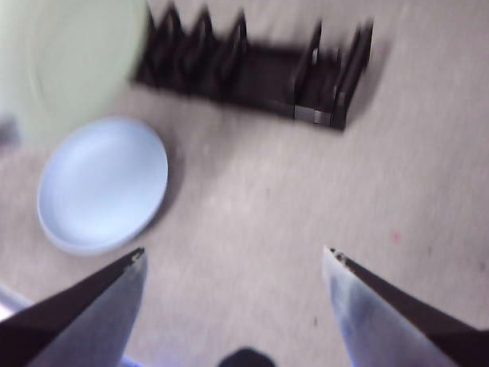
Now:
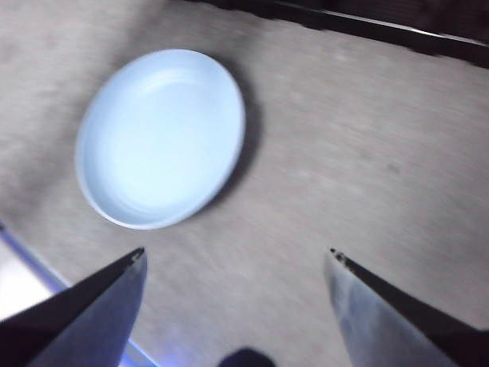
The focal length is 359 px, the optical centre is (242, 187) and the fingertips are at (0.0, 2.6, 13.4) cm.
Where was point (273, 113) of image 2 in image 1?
[190, 161]
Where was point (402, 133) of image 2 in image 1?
[272, 169]
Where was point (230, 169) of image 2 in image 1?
[161, 201]
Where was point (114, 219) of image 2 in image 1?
[70, 246]
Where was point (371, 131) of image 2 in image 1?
[254, 169]
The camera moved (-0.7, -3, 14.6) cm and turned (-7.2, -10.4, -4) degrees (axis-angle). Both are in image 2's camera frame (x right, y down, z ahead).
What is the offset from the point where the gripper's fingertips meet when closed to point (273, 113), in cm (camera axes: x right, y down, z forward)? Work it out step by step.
Same point in image 1: (190, 161)
Lens distortion: small
With the camera's turn undone = (190, 161) rotated by (7.2, 10.4, 4) degrees = (259, 114)
Parallax in x = 259 − 273 = -14 px
Pixels from centre = 259 − 242 = 17 px
Depth = (focal length × move right − pixels from centre × move ahead) / parallax = (359 × (-0.7) − 17 × 14.6) / (-14) = (-251.3 − 248.2) / (-14) = -499.5 / (-14) = 35.7 cm
Right of the camera = (x − centre x) × depth / focal length = (273 − 242) × 35.7 / 359 = 3.1 cm
Down from the camera = (y − centre y) × depth / focal length = (113 − 187) × 35.7 / 359 = -7.4 cm
From the fingertips = (right, down, depth) − fingertips = (3.1, -7.4, 35.7) − (0.0, 2.6, 13.4) = (3.1, -10.0, 22.3) cm
Between the fingers? no
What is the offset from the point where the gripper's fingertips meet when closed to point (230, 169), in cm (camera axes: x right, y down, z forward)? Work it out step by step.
Same point in image 1: (161, 201)
Lens distortion: small, but there's too little parallax to triangulate reliably
Depth by eye ≈ 33.6 cm
Right of the camera = (x − centre x) × depth / focal length = (230 − 242) × 33.6 / 359 = -1.1 cm
Down from the camera = (y − centre y) × depth / focal length = (169 − 187) × 33.6 / 359 = -1.7 cm
From the fingertips = (right, down, depth) − fingertips = (-1.1, -1.7, 33.6) − (0.0, 2.6, 13.4) = (-1.1, -4.3, 20.2) cm
Between the fingers? no
